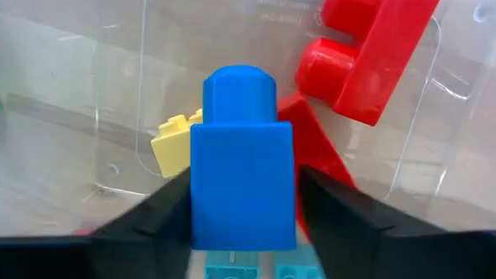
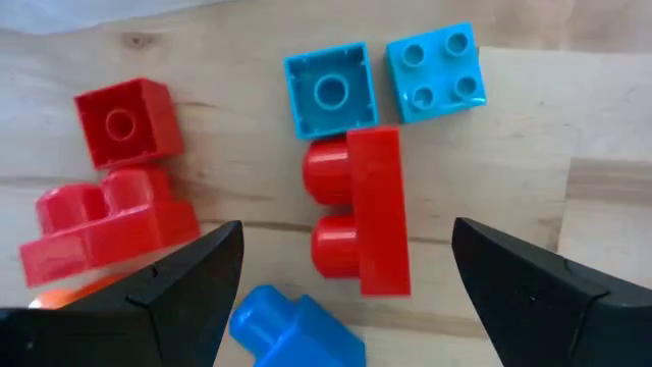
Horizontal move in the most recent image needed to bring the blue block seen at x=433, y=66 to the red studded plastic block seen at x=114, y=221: left.
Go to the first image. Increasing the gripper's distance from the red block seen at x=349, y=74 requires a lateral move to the left.
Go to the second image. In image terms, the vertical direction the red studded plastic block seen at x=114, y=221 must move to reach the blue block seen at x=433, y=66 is up.
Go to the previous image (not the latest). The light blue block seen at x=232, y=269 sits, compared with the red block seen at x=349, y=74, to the left in the photo.
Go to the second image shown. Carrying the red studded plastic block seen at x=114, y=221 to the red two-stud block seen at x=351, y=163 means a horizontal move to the right in the frame.
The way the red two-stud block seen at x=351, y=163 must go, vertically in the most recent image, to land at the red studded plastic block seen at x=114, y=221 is down.
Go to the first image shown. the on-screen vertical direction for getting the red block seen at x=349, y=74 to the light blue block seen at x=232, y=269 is down
